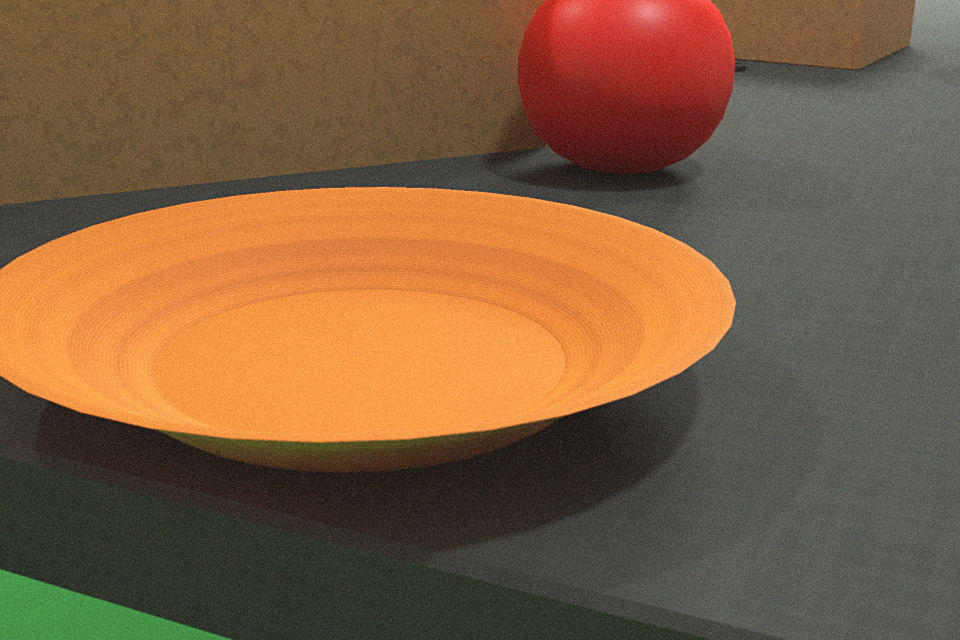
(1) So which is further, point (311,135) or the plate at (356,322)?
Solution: For point (311,135) versus the plate at (356,322), the deeper object is point (311,135).
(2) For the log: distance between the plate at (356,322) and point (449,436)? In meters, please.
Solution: Straight-line distance, the plate at (356,322) to point (449,436): 0.098 meters.
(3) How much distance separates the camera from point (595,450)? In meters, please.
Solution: In this image, the depth of point (595,450) is roughly 0.240 meters.
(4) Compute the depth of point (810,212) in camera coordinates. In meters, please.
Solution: The camera is separated from point (810,212) by 0.405 meters.
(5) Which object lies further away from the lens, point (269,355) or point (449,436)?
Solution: Of point (269,355) and point (449,436), the more distant from the viewpoint is point (269,355).
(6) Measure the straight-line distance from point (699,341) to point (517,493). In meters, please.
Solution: Measured point to point, point (699,341) and point (517,493) are 0.046 meters apart.
